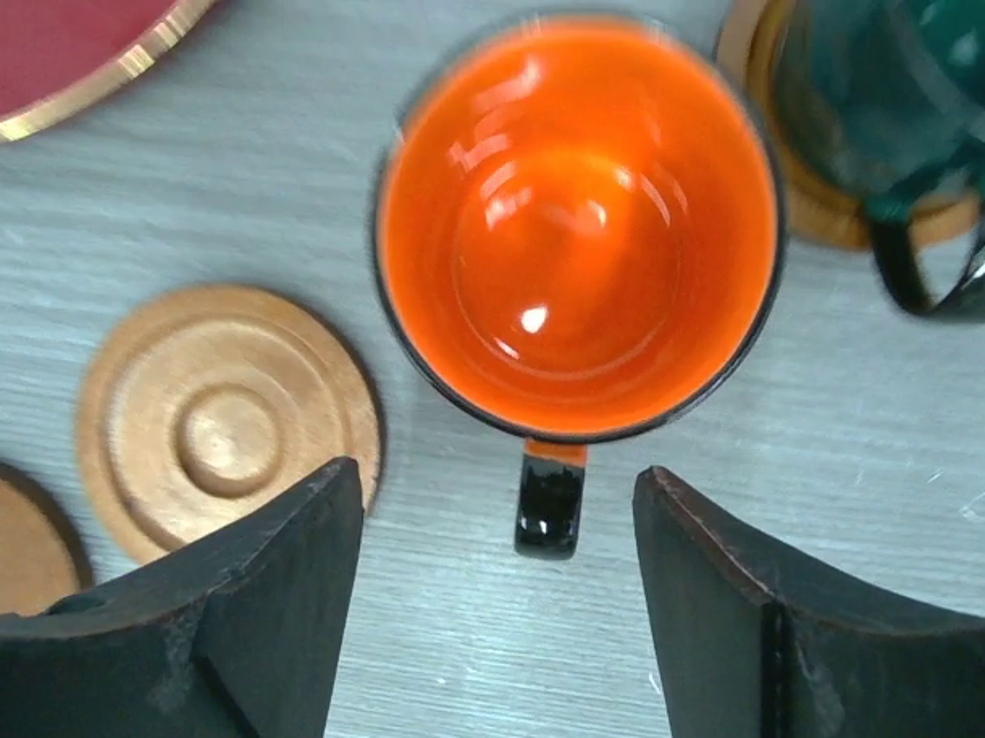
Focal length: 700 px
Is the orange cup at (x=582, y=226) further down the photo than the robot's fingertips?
No.
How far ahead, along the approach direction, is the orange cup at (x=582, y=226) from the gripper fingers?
About 97 mm.
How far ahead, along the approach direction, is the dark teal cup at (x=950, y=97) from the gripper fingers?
About 54 mm.
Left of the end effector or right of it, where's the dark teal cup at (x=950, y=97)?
The dark teal cup at (x=950, y=97)? right.
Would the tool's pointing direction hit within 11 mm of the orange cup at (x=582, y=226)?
No.
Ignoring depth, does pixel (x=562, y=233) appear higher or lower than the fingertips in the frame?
Pixel (x=562, y=233) is higher in the frame.
